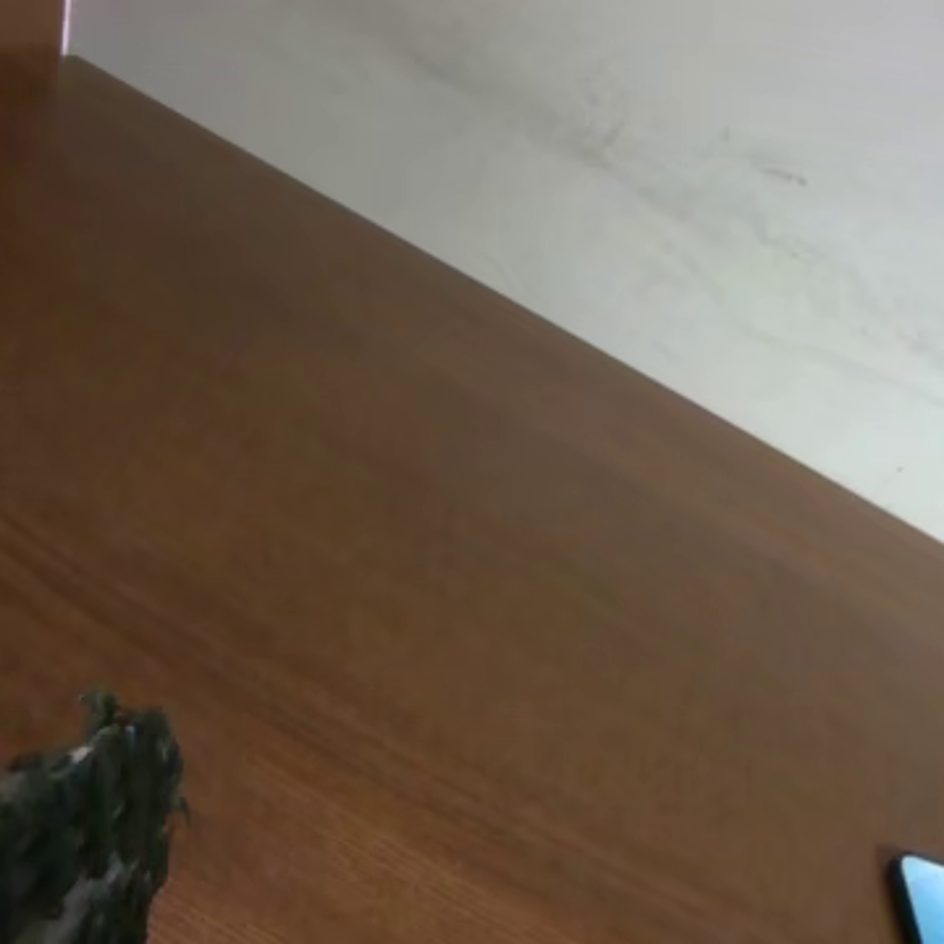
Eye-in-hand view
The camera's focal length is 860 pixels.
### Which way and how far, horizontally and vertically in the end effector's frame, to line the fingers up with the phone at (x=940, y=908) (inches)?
right: 5.6 inches, then down: 9.1 inches

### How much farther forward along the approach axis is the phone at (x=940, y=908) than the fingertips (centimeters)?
about 15.5 centimeters

